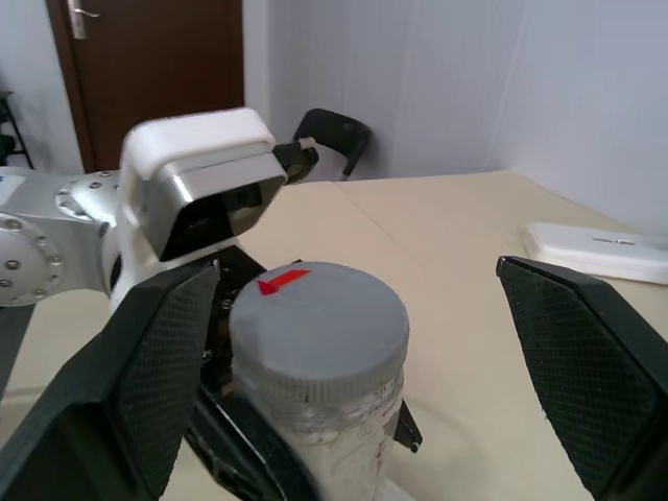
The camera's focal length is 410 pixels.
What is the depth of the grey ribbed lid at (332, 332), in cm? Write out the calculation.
Actual size ≈ 4.8 cm
Opposite edges: (231, 332), (407, 332)
Size in pixels = 407 - 231 = 176 px
Depth = focal length * actual size / size in pixels = 410 * 4.8 / 176 = 11.2 cm
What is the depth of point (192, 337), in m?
0.084
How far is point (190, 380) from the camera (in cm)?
8.1
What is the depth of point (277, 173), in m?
0.127
